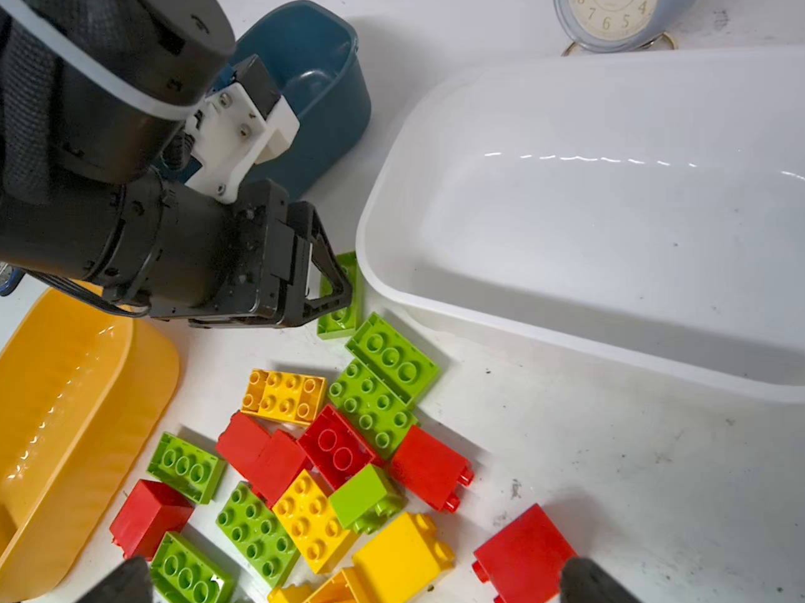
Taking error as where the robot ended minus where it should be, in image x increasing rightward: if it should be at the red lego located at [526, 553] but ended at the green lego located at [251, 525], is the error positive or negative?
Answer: negative
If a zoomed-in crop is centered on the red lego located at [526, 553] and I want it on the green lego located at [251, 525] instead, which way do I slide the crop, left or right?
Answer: left
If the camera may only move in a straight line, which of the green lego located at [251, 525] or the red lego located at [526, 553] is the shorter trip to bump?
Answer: the red lego
